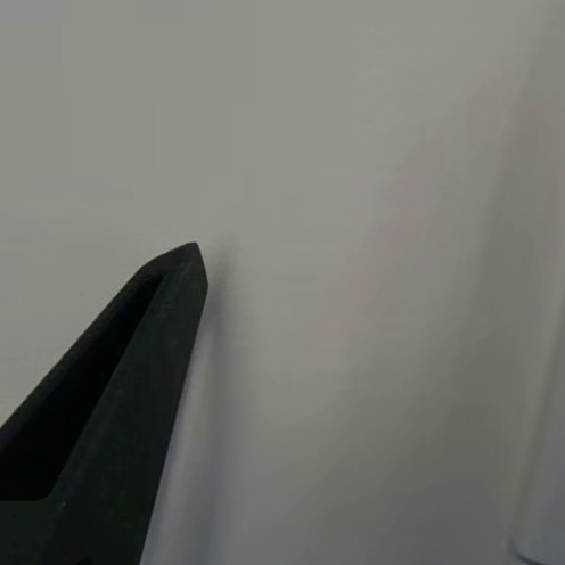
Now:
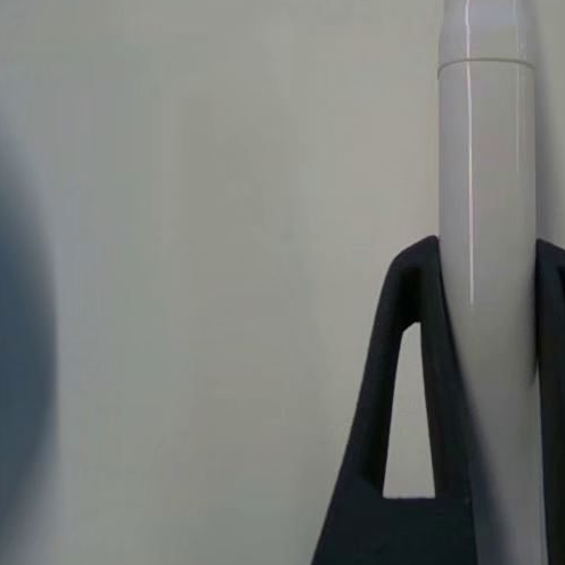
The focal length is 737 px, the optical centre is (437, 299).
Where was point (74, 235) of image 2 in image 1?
out of view
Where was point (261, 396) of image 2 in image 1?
out of view
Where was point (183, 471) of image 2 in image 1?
out of view
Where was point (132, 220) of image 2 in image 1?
out of view
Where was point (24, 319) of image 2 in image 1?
out of view
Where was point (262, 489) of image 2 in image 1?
out of view
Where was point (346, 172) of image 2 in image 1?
out of view
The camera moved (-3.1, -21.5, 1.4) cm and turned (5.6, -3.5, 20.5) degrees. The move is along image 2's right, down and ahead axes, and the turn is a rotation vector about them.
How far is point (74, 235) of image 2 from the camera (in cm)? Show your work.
Match in image 1: out of view, so can't triangulate
Estimated depth ≈ 17.6 cm
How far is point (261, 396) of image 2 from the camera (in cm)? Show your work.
Match in image 1: out of view, so can't triangulate
Estimated depth ≈ 16.5 cm
